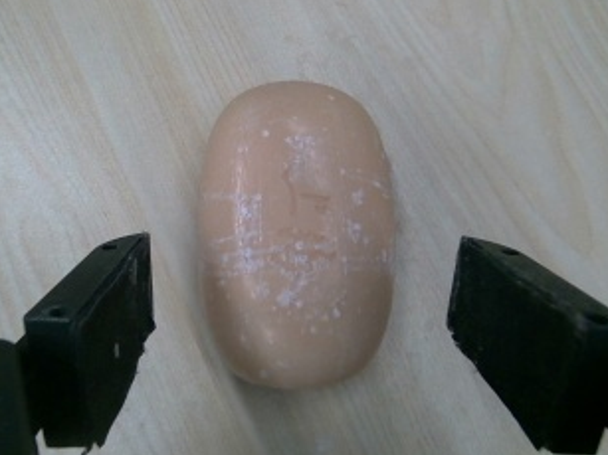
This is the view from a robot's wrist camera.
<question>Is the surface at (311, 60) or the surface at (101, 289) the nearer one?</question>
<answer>The surface at (101, 289).</answer>
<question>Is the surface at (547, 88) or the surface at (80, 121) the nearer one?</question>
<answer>The surface at (80, 121).</answer>
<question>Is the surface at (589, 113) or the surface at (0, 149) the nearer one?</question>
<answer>The surface at (0, 149).</answer>
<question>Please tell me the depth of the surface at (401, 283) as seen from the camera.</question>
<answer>Approximately 14.9 cm.</answer>
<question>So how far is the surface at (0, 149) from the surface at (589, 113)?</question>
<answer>Approximately 20.8 cm.</answer>
